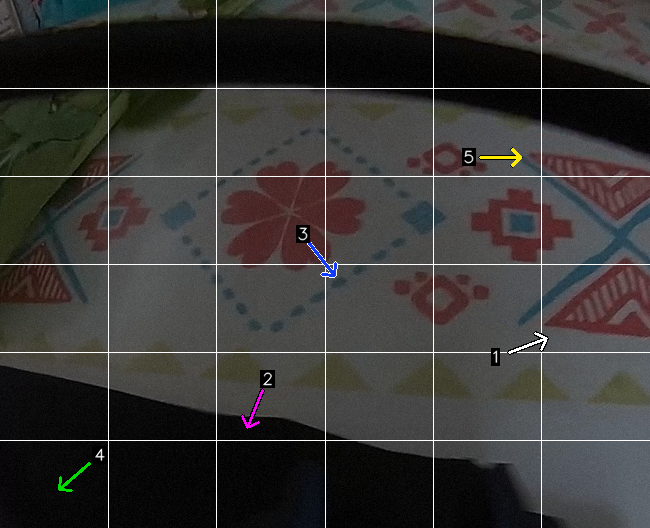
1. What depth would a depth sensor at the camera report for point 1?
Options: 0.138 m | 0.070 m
0.138 m
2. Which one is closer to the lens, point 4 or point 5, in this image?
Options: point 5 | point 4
point 4
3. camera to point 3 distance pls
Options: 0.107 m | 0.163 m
0.163 m
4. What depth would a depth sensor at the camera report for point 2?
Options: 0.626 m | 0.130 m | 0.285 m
0.130 m
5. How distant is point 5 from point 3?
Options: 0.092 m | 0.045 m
0.092 m
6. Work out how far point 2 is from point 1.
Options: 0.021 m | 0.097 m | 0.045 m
0.097 m
